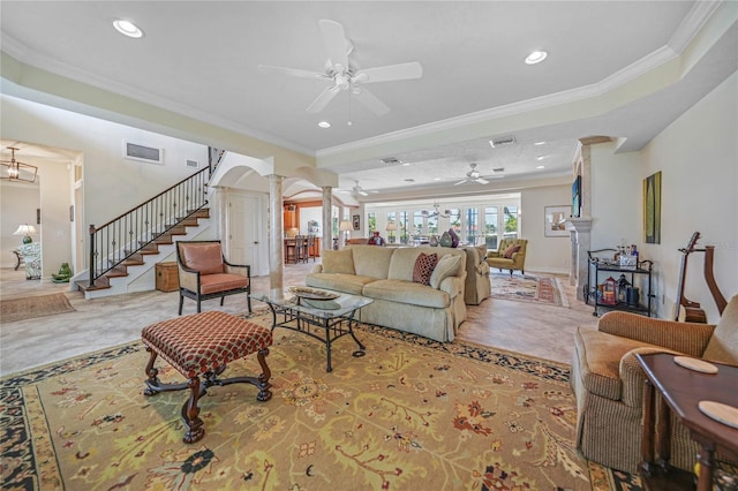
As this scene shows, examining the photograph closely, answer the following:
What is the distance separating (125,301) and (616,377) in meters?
6.18

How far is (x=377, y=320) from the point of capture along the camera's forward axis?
3.44 m

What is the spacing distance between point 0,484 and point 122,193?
6.23 metres

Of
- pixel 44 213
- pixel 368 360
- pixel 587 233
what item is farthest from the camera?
pixel 44 213

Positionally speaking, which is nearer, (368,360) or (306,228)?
(368,360)

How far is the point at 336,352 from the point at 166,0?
2.99 meters

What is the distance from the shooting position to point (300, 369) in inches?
94.2

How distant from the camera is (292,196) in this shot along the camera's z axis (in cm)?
1130

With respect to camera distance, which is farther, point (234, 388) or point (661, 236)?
point (661, 236)

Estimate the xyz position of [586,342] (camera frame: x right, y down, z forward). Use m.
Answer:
(1.33, 0.59, 1.73)

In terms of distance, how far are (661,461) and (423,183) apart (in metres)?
8.18

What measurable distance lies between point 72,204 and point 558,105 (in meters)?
9.67

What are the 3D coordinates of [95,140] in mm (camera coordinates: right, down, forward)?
(-5399, -2080, 5598)

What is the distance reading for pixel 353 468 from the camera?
1407 mm

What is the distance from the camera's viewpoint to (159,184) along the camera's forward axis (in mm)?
6527

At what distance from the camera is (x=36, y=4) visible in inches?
76.6

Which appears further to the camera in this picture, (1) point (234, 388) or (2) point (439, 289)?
(2) point (439, 289)

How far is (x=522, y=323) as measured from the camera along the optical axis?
11.7 feet

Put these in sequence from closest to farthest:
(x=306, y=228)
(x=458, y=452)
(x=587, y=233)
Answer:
(x=458, y=452) < (x=587, y=233) < (x=306, y=228)

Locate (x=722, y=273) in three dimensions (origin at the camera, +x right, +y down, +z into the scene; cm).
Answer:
(294, 23, 236)

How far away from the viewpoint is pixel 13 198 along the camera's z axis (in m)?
8.17

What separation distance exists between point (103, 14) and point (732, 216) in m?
4.97

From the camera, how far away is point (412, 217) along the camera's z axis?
39.0 feet
